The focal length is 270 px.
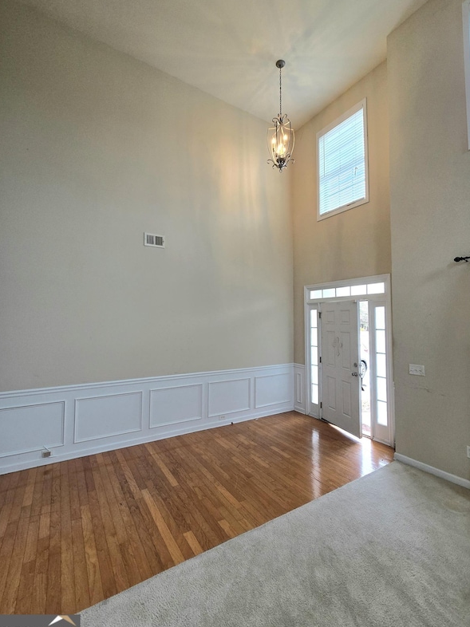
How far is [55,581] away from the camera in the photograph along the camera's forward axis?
5.76 ft

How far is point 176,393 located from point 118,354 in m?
1.03

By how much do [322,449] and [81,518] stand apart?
2754 millimetres

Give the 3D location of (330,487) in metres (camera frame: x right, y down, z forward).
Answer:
(0.95, 1.73, 2.76)

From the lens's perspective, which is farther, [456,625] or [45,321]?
[45,321]

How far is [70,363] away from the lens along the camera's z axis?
3362 millimetres

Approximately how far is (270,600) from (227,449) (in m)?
2.04

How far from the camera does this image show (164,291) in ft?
13.1

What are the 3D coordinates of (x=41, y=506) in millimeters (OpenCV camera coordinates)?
(-1755, 1746, 2504)

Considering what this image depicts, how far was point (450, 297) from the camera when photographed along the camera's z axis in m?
2.88

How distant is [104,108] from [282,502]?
16.7 feet

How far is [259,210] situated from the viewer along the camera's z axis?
196 inches

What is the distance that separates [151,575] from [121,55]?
571 cm

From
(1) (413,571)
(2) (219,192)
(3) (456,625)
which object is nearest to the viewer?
(3) (456,625)

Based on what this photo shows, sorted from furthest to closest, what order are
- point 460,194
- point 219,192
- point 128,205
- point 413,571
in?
point 219,192
point 128,205
point 460,194
point 413,571

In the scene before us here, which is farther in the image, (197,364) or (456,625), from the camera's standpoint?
(197,364)

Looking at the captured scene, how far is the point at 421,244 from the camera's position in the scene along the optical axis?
313 cm

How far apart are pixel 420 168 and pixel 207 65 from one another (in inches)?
130

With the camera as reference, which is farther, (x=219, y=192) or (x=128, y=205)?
(x=219, y=192)

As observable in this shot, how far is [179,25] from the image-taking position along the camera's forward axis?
3.34 m

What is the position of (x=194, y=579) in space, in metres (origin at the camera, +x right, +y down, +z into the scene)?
(-0.26, 1.67, 1.76)

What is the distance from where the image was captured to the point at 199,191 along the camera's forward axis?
431 cm

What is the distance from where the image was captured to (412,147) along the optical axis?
322cm
